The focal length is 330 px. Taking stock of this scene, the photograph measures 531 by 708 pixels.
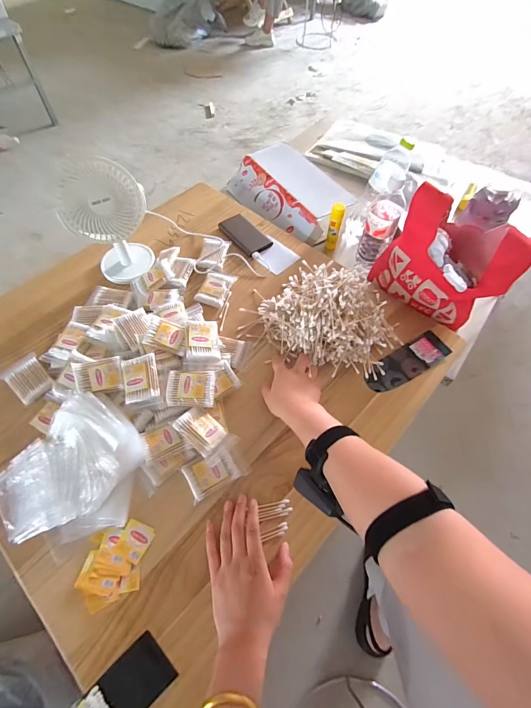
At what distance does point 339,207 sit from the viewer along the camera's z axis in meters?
0.761

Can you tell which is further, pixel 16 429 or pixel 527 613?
pixel 16 429

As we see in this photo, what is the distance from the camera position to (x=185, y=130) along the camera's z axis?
1.981 meters

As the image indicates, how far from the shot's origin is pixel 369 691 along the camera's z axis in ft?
2.495

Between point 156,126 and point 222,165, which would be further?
point 156,126

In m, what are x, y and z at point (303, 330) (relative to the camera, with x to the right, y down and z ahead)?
(0.064, -0.038, 0.556)

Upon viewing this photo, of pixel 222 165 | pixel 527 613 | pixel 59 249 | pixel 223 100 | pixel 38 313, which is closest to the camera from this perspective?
pixel 527 613

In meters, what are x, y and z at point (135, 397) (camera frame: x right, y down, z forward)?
(-0.206, 0.069, 0.528)

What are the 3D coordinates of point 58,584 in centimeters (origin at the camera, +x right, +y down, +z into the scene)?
(-27.6, 30.8, 44.6)

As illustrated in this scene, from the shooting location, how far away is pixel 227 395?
561 mm

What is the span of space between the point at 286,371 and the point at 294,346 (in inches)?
2.74

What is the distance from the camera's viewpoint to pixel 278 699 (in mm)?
732

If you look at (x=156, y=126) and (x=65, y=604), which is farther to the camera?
(x=156, y=126)

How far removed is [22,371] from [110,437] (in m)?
0.240

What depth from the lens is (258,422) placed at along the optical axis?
0.561m

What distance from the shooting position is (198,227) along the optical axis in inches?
31.96

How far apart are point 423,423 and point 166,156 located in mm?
1853

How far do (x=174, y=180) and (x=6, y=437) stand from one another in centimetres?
157.2

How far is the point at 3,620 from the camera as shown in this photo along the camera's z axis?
0.839 m

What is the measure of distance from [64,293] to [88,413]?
1.091 ft

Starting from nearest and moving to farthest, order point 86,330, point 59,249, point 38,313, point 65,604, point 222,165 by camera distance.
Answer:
point 65,604 → point 86,330 → point 38,313 → point 59,249 → point 222,165

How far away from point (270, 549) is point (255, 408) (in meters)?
0.211

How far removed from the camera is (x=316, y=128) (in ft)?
3.791
